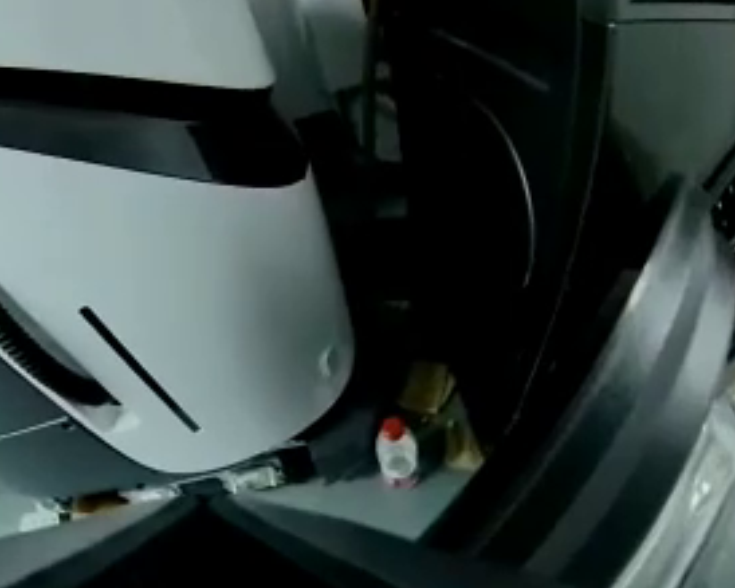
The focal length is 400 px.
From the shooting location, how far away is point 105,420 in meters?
0.393

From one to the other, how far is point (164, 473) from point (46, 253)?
39.8cm

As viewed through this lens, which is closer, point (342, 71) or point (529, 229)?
point (529, 229)

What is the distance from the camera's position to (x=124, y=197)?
26.4 cm

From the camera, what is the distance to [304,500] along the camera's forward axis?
0.688m

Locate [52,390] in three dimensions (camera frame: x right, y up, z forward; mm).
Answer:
(-312, -105, 321)

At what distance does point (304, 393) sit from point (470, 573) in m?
0.479

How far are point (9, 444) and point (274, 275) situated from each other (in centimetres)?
42.3

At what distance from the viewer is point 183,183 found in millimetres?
289

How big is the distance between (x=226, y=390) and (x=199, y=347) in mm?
81

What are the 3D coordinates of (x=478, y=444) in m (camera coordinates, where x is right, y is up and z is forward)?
(0.217, -0.274, 0.771)

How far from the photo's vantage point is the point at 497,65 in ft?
1.198

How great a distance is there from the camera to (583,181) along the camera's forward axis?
0.313 m

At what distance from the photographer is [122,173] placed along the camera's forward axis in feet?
0.831

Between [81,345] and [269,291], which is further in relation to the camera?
[269,291]

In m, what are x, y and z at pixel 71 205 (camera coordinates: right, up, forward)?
(-0.216, 0.069, 0.242)

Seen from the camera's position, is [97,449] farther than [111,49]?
Yes

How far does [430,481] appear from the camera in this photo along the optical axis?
0.736 m

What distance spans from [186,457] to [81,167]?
0.416 m

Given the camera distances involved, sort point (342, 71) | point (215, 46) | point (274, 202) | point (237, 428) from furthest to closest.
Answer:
point (342, 71)
point (237, 428)
point (274, 202)
point (215, 46)

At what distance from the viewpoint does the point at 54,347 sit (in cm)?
30.2

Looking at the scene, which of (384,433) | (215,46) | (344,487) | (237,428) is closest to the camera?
(215,46)

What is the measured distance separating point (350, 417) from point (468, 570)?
0.574 m
